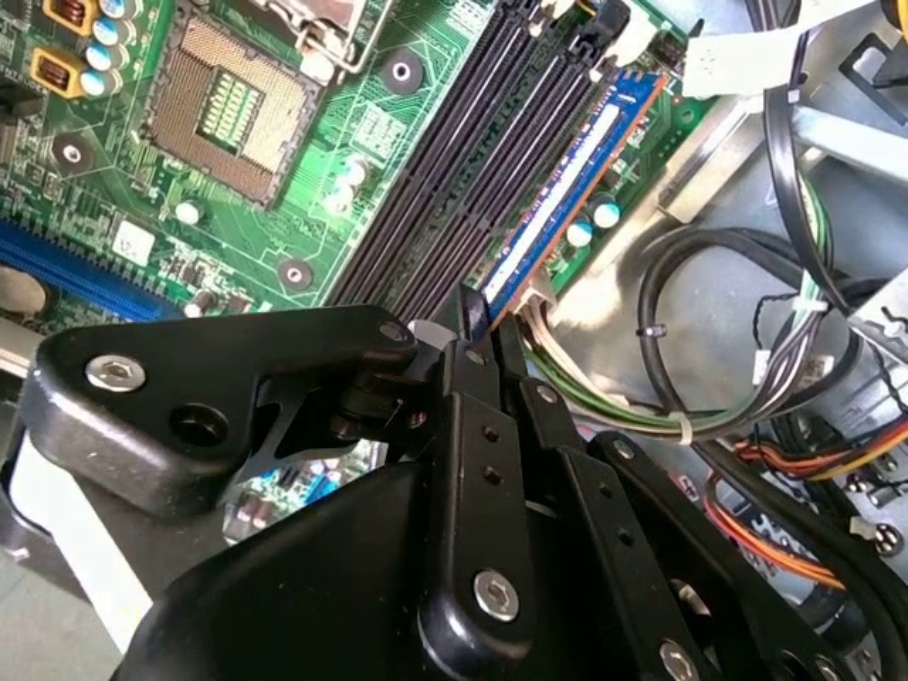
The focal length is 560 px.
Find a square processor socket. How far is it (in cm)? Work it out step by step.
Position in the image: (231, 112)
Opposite edges: (191, 165), (257, 49)
Apparent size = sqrt((257 - 191)**2 + (165 - 49)**2) = 133 px
Real size ~ 4.1 cm
Distance = focal length * real size / apparent size = 560 * 4.1 / 133 = 17.3 cm
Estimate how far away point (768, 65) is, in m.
0.13
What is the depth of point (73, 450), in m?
0.06
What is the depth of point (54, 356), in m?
0.07
